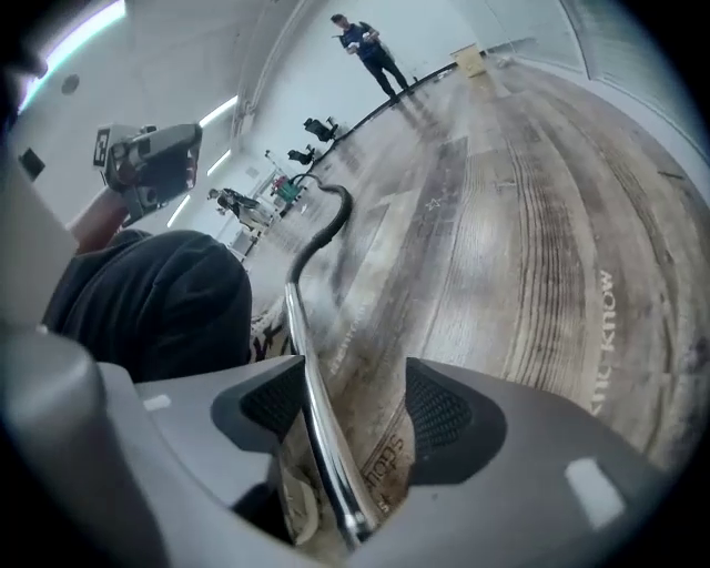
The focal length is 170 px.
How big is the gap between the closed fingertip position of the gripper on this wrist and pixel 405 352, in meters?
0.143

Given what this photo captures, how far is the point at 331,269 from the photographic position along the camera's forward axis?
19.18 inches

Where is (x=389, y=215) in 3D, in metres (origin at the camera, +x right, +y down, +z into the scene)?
(0.092, -0.164, 0.419)

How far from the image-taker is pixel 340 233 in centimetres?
57.7

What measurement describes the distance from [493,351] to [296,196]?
2787 millimetres

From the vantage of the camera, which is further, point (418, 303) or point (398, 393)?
point (418, 303)

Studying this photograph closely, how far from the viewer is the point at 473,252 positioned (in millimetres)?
218

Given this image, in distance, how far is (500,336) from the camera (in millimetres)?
146

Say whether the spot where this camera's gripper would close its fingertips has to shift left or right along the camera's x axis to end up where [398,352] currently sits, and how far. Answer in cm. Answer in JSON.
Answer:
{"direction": "right", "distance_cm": 7.0}

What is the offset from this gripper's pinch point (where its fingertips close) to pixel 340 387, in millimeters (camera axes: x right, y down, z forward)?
(-17, 131, 149)

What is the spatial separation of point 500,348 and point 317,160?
6527mm

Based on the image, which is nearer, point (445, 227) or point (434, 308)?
point (434, 308)

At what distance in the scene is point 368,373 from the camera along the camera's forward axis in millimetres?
237

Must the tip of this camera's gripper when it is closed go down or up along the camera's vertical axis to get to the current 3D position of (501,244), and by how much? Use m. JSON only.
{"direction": "up", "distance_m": 0.101}

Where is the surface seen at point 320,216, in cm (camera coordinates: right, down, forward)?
(-19.3, -35.0, 90.9)

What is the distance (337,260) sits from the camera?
19.16 inches

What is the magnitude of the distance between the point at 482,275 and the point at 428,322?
0.316 ft

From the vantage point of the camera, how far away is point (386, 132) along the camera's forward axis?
102.8 centimetres

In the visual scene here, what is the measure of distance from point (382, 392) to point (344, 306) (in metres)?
0.190

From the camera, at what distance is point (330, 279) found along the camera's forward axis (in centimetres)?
46.1

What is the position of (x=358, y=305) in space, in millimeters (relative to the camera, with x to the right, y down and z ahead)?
(9, 52, 329)

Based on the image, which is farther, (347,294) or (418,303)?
(347,294)

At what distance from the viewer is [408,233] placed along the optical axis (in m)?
0.335

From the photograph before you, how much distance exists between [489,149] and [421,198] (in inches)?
8.64

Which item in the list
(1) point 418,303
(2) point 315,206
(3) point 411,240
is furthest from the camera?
(2) point 315,206

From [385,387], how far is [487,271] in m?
0.210

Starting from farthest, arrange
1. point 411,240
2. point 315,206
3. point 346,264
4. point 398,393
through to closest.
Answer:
point 315,206 → point 346,264 → point 411,240 → point 398,393
